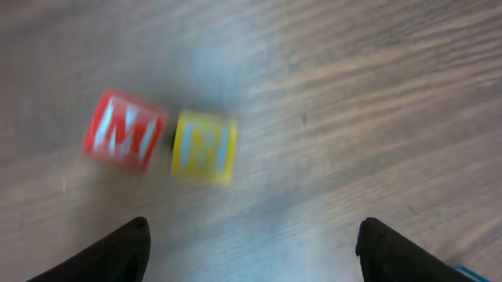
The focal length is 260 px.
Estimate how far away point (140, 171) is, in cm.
15.1
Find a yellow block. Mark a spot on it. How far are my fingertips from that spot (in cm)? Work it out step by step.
Where the fingertips would meet: pixel (249, 231), depth ~ 9.5 cm
Yellow block: pixel (205, 146), depth ~ 12.7 cm
Ahead = object depth - fingertip depth = 12.7 - 9.5 = 3.2 cm
Right of the fingertips ~ -2.2 cm
Down from the fingertips ~ -3.1 cm
Distance = sqrt(ahead**2 + right**2 + down**2) = sqrt(3.2**2 + (-2.2)**2 + (-3.1)**2) = 5.0 cm
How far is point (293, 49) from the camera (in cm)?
16.4
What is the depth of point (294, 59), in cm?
16.5
